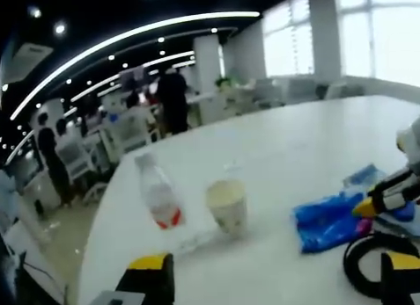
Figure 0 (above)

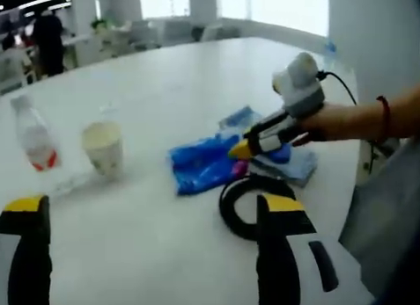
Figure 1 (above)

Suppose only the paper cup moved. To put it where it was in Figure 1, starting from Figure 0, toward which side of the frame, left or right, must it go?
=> left
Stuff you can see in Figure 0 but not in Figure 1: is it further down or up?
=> up
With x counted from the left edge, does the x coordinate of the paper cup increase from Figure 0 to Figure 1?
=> no
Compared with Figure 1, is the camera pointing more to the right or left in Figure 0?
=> left
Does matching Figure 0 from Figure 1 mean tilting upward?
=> yes
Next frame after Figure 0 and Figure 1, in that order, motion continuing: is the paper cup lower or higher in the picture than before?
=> higher
